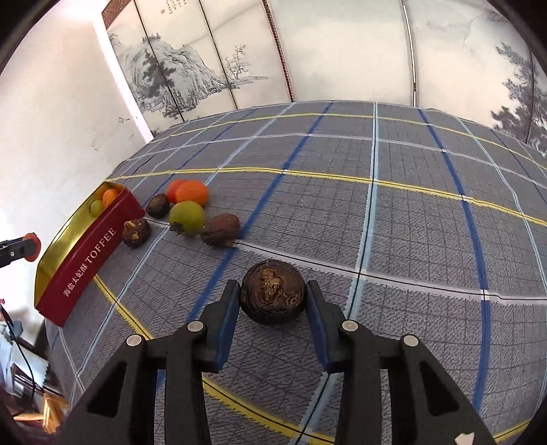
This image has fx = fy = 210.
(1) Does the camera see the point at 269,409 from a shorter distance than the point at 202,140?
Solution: yes
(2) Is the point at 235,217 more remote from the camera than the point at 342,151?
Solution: no
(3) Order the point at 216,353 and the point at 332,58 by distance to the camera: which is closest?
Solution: the point at 216,353
